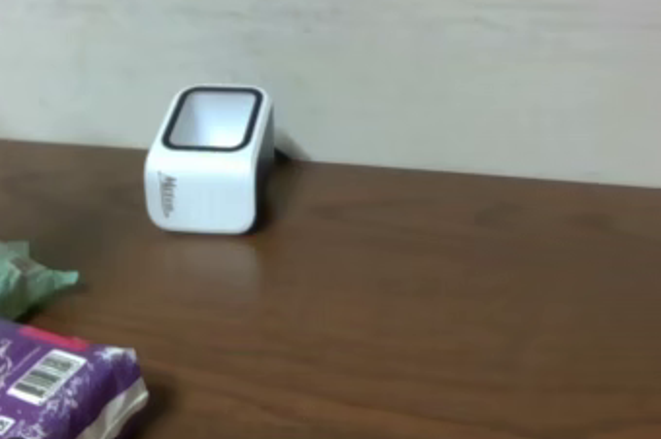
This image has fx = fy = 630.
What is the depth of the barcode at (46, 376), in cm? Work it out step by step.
Actual span ≈ 2.8 cm
Edges: (21, 399), (71, 355)
Span in pixels = √((71 − 21)² + (399 − 355)²) = 67 px
Distance = focal length × actual span / span in pixels = 630 × 2.8 / 67 = 26.3 cm
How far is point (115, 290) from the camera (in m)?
0.435
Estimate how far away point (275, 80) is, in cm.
59.1
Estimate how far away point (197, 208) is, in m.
0.486
